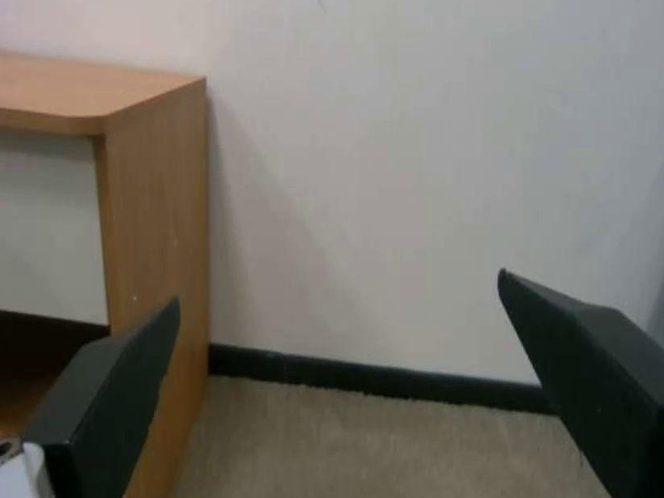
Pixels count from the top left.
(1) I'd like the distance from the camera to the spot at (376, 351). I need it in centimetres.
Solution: 79.1 cm
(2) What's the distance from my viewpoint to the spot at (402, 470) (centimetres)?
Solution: 68.7 cm
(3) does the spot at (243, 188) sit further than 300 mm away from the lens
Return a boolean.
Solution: true
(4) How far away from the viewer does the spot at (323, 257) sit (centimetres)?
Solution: 73.3 cm
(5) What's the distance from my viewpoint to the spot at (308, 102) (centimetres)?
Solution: 65.5 cm
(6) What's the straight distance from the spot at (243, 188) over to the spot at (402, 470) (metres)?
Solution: 0.462 m
